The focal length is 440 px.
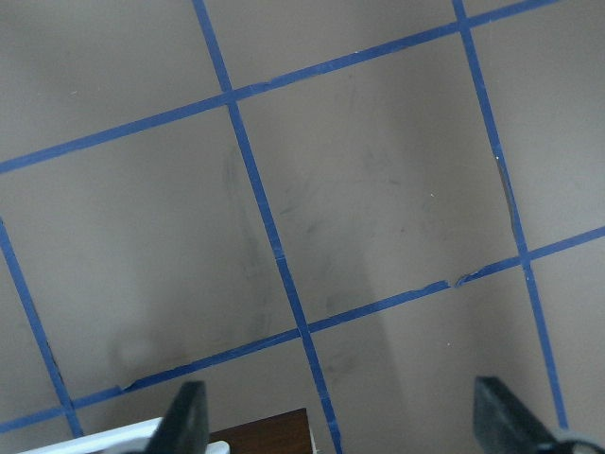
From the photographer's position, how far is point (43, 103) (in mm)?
402

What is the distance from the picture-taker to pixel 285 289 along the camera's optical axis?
43.5 centimetres

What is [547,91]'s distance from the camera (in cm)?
43.6

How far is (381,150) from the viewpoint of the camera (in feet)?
1.409

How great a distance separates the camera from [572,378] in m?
0.468

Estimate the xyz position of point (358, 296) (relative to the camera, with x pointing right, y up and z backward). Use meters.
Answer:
(0.051, -0.073, -0.441)

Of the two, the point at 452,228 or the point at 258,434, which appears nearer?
the point at 258,434

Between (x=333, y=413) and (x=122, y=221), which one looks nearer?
(x=122, y=221)

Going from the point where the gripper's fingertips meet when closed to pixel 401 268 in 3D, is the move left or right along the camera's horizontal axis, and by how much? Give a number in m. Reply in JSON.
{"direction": "right", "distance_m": 0.084}

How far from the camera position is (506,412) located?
0.400 feet

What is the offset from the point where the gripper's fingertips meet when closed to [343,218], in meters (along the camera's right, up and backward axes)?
(0.025, 0.066, -0.273)

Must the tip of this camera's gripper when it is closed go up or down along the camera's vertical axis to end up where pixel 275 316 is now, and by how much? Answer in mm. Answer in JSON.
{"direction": "down", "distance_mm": 32}

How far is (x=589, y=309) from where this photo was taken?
0.462 meters

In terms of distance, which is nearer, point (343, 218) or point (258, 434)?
point (258, 434)

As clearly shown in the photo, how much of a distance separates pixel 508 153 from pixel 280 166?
22.9 cm

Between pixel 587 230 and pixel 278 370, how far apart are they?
35.1 centimetres

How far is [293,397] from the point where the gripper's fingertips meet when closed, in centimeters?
31.0

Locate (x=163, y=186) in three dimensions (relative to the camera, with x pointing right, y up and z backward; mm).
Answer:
(-138, 36, -417)

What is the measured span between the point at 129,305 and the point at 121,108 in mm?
188

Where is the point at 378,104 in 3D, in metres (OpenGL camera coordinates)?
(0.069, 0.116, -0.425)

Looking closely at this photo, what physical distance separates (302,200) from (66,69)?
24.9 centimetres

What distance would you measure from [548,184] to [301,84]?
0.888 ft

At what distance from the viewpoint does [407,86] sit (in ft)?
1.396

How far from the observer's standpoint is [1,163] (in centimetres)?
40.4

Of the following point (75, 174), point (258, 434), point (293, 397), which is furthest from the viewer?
point (293, 397)

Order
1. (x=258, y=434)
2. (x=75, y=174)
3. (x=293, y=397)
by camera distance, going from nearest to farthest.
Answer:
1. (x=258, y=434)
2. (x=75, y=174)
3. (x=293, y=397)

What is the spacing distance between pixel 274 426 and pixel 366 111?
290 millimetres
